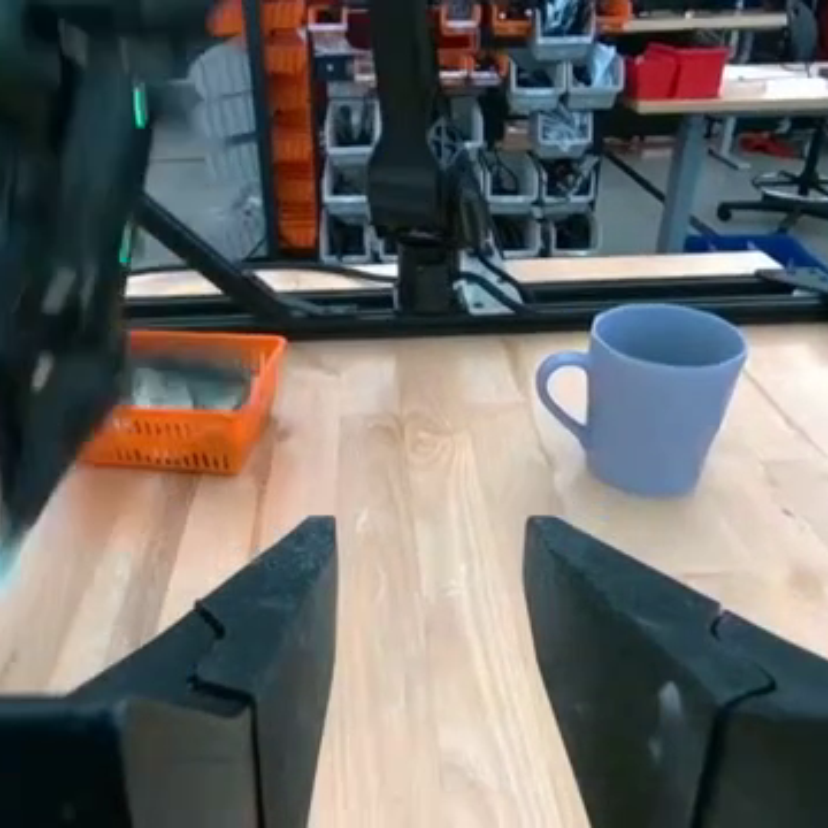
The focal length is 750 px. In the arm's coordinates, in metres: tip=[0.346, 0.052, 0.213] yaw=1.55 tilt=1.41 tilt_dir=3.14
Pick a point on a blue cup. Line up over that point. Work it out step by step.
Blue cup: at (661, 422)
Spot straight below the gripper: below the picture
Offset right in the picture ≈ 0.155 m
Offset up in the picture ≈ 0.289 m
Picture right, in the arm's axes = (cos(yaw), sin(yaw)) = (cos(1.55), sin(1.55)) = (0.021, 1.000)
Picture up, in the arm's axes = (-sin(yaw), cos(yaw)) = (-1.000, 0.021)
Move = offset right × picture right + offset up × picture up = 0.155 × (0.021, 1.000) + 0.289 × (-1.000, 0.021) = (-0.286, 0.161) m
New position = tip + move = (0.346, 0.052) + (-0.286, 0.161) = (0.060, 0.213) m
Distance to move = √((-0.286)² + 0.161²) = 0.328 m
Lined up to begin with (within 0.02 m)? 0.328 ≥ 0.02, so no
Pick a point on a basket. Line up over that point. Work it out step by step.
Basket: at (155, 438)
Spot straight below the gripper: below the picture
Offset right in the picture ≈ -0.157 m
Offset up in the picture ≈ 0.335 m
Picture right, in the arm's axes = (cos(yaw), sin(yaw)) = (cos(1.55), sin(1.55)) = (0.021, 1.000)
Picture up, in the arm's axes = (-sin(yaw), cos(yaw)) = (-1.000, 0.021)
Move = offset right × picture right + offset up × picture up = -0.157 × (0.021, 1.000) + 0.335 × (-1.000, 0.021) = (-0.338, -0.150) m
New position = tip + move = (0.346, 0.052) + (-0.338, -0.150) = (0.008, -0.098) m
Distance to move = √((-0.338)² + (-0.150)²) = 0.370 m
Lined up to begin with (within 0.02 m)? 0.370 ≥ 0.02, so no
